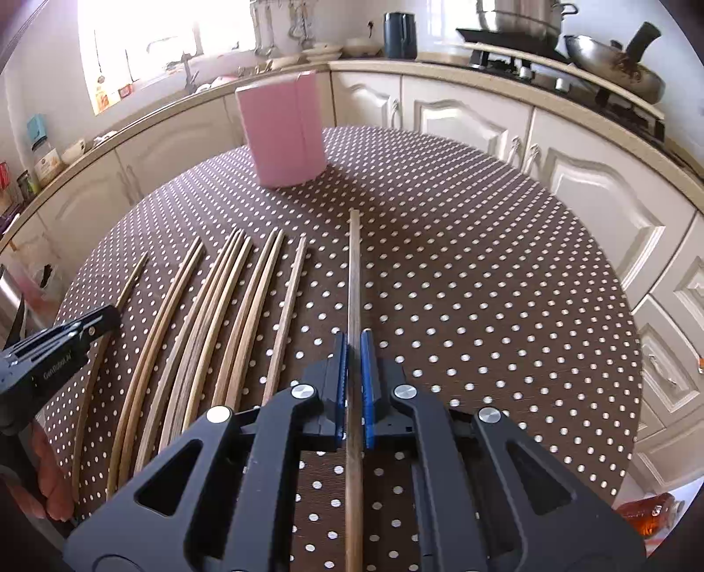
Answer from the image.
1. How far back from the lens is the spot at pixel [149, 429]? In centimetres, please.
From the lens, the spot at pixel [149, 429] is about 9.9 cm away.
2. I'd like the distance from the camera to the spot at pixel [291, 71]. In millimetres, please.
The depth of the spot at pixel [291, 71] is 803 mm.
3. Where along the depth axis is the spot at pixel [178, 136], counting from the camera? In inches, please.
The z-distance from the camera to the spot at pixel [178, 136] is 28.1 in.
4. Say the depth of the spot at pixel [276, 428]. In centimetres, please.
In this image, the depth of the spot at pixel [276, 428] is roughly 6.2 cm.
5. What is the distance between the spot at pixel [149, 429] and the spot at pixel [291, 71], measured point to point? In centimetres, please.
The real-world distance between the spot at pixel [149, 429] and the spot at pixel [291, 71] is approximately 110.6 cm.
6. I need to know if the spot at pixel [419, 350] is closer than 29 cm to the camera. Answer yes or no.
yes
